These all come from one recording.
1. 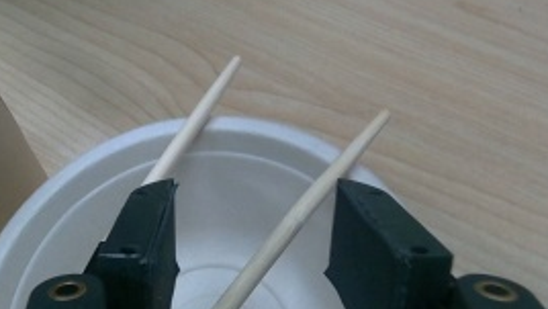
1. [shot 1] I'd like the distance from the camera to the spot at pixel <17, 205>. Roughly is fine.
16cm
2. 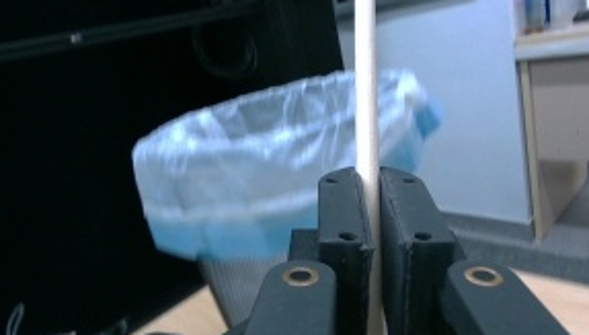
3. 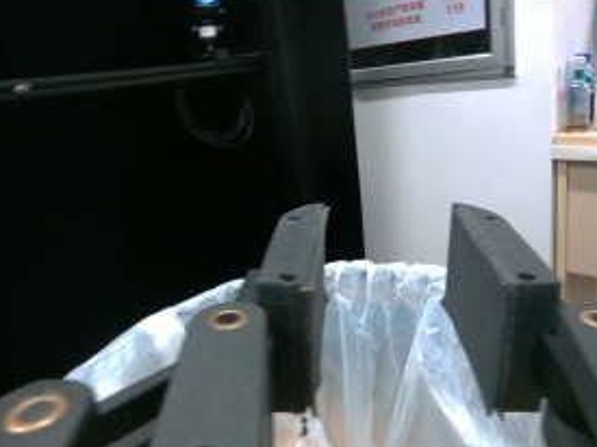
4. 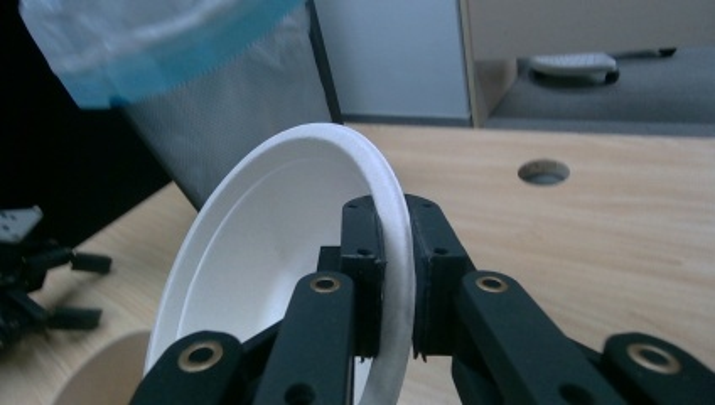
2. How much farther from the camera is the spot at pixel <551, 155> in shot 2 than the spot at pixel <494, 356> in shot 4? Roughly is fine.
138cm
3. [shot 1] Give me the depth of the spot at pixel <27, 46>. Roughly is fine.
24cm
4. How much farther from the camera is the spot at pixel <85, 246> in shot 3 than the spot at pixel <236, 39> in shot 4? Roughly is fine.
103cm
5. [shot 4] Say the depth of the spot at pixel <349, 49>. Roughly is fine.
176cm
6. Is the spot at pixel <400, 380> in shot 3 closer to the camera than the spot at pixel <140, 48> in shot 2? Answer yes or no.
yes
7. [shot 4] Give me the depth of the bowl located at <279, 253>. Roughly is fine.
20cm
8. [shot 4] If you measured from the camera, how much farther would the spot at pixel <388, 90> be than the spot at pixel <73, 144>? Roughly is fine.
57cm
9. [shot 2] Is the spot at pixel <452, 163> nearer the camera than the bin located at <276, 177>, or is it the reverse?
the bin located at <276, 177>
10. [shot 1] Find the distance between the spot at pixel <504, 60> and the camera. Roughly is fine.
23cm
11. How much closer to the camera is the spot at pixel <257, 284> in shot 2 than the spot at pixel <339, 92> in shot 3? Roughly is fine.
107cm
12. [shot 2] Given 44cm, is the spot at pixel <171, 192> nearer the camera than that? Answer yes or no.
yes
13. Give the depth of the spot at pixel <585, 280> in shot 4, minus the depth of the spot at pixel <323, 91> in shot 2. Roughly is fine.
-20cm
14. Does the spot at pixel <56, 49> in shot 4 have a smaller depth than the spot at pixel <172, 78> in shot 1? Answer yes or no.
no
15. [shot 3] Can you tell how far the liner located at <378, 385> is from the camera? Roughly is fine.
30cm
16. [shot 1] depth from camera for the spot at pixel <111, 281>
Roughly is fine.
7cm
